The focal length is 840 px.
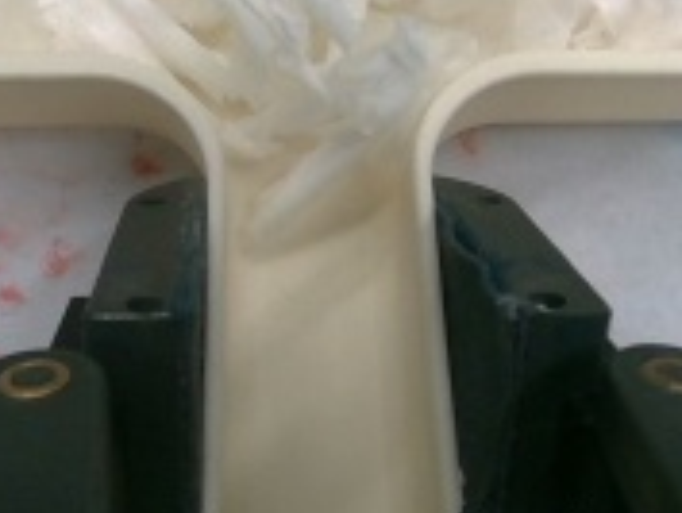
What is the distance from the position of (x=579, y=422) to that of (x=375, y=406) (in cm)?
2.9

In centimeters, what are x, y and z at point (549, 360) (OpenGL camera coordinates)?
(1.8, -0.9, -7.4)

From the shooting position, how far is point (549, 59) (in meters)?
0.096

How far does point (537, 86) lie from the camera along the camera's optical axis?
9.9cm

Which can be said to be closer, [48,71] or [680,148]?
[48,71]

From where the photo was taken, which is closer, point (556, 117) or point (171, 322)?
point (171, 322)

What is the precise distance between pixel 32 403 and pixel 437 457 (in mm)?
43

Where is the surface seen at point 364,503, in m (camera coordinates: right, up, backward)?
(0.002, -0.028, -0.094)

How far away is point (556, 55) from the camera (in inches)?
3.77

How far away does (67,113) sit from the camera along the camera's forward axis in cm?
10.0

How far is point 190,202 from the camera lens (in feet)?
0.307

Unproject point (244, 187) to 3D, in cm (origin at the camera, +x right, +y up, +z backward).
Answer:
(-1.2, 0.8, -10.2)

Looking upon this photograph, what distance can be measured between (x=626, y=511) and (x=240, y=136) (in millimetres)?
60

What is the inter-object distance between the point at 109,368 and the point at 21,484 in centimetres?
1.6

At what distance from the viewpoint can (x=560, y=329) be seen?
0.074 metres

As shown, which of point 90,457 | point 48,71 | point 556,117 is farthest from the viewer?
point 556,117

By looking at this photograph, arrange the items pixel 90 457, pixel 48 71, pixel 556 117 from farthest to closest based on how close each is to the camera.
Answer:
pixel 556 117
pixel 48 71
pixel 90 457

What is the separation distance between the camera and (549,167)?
12.2 cm

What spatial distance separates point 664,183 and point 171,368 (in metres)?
0.082

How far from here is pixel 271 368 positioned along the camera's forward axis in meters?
0.100

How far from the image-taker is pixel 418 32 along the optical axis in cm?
10.1

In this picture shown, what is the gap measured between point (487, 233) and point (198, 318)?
0.031m
